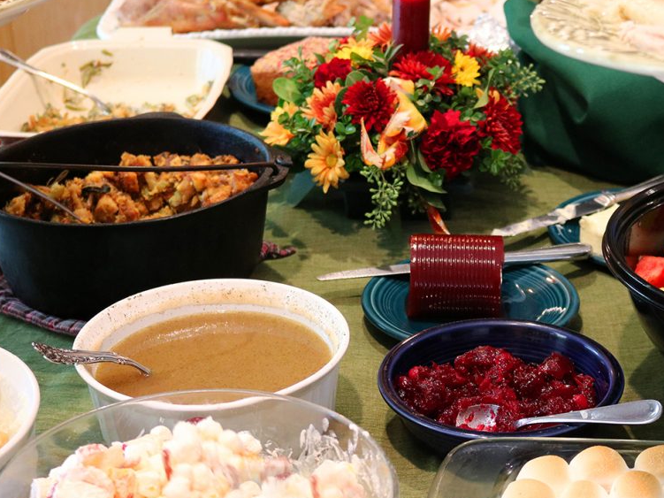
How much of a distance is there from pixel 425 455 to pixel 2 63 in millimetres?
2681

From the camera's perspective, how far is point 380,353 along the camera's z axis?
125 cm

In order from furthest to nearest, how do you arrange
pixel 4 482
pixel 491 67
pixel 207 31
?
pixel 207 31 > pixel 491 67 > pixel 4 482

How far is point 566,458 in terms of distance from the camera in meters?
0.94

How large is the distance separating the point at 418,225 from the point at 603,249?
506 mm

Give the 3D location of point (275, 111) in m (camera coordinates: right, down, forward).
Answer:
(-0.09, -0.22, 1.60)

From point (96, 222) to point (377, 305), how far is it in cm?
38

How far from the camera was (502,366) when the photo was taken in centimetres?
109

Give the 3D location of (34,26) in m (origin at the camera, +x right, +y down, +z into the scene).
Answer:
(-0.98, -0.73, 3.31)

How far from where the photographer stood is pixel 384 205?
1.47 m

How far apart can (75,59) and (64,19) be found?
4.89 ft

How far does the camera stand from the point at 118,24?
2.29 meters

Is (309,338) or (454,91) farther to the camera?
(454,91)

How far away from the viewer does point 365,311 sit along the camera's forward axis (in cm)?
129

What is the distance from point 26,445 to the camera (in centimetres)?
88

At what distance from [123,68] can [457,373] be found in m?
1.23

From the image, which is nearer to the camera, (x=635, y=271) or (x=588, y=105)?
(x=635, y=271)

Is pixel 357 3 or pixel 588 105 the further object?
pixel 357 3

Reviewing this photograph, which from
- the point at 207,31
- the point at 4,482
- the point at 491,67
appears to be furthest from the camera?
the point at 207,31

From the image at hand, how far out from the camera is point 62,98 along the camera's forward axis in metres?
1.94

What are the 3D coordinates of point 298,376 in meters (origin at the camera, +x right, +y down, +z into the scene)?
(-0.04, 0.14, 1.08)

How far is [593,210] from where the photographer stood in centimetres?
151

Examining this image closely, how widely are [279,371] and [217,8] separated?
1383 mm
